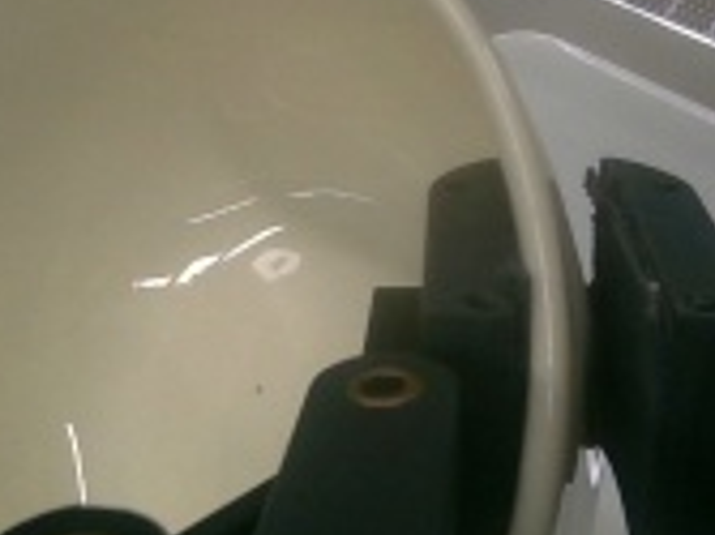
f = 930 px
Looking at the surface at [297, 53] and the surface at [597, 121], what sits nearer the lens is the surface at [297, 53].
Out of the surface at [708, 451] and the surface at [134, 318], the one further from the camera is the surface at [134, 318].
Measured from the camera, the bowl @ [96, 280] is 17.2 cm away.
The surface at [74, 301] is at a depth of 17.2 cm.
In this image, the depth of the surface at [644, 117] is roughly 22.6 cm.
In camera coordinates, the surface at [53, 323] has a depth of 17.2 cm.
